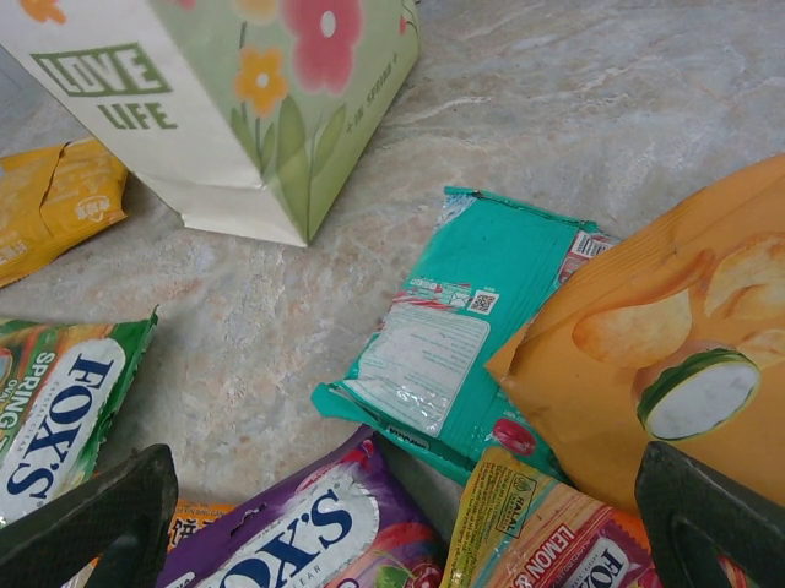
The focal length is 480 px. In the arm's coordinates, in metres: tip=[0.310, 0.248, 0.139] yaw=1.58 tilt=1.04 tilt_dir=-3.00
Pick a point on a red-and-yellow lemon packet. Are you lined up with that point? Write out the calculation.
Red-and-yellow lemon packet: at (552, 539)
Spot straight below the gripper: (462, 529)
Gap right in the image ≈ 0.030 m
Gap up in the image ≈ -0.004 m
Image right, in the arm's axes = (cos(yaw), sin(yaw)) = (cos(1.58), sin(1.58)) = (-0.009, 1.000)
Image up, in the arm's axes = (-sin(yaw), cos(yaw)) = (-1.000, -0.009)
Move = gap right · image right + gap up · image up = 0.030 · (-0.009, 1.000) + (-0.004) · (-1.000, -0.009) = (0.004, 0.030) m
New position = tip + move = (0.310, 0.248) + (0.004, 0.030) = (0.314, 0.278) m
Length of the move = √(0.004² + 0.030²) = 0.030 m
Lined up (within 0.02 m)? 0.030 ≥ 0.02, so no
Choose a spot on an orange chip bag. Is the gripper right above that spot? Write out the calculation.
Orange chip bag: at (650, 355)
Spot straight below the gripper: (462, 529)
Gap right in the image ≈ 0.076 m
Gap up in the image ≈ 0.057 m
Image right, in the arm's axes = (cos(yaw), sin(yaw)) = (cos(1.58), sin(1.58)) = (-0.009, 1.000)
Image up, in the arm's axes = (-sin(yaw), cos(yaw)) = (-1.000, -0.009)
Move = gap right · image right + gap up · image up = 0.076 · (-0.009, 1.000) + 0.057 · (-1.000, -0.009) = (-0.058, 0.075) m
New position = tip + move = (0.310, 0.248) + (-0.058, 0.075) = (0.252, 0.323) m
Length of the move = √((-0.058)² + 0.075²) = 0.095 m
Lined up (within 0.02 m)? 0.095 ≥ 0.02, so no
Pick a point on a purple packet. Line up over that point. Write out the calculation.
Purple packet: at (307, 527)
Spot straight below the gripper: (462, 529)
Gap right in the image ≈ -0.061 m
Gap up in the image ≈ 0.003 m
Image right, in the arm's axes = (cos(yaw), sin(yaw)) = (cos(1.58), sin(1.58)) = (-0.009, 1.000)
Image up, in the arm's axes = (-sin(yaw), cos(yaw)) = (-1.000, -0.009)
Move = gap right · image right + gap up · image up = -0.061 · (-0.009, 1.000) + 0.003 · (-1.000, -0.009) = (-0.002, -0.061) m
New position = tip + move = (0.310, 0.248) + (-0.002, -0.061) = (0.308, 0.187) m
Length of the move = √((-0.002)² + (-0.061)²) = 0.061 m
Lined up before the move (within 0.02 m)? 0.061 ≥ 0.02, so no
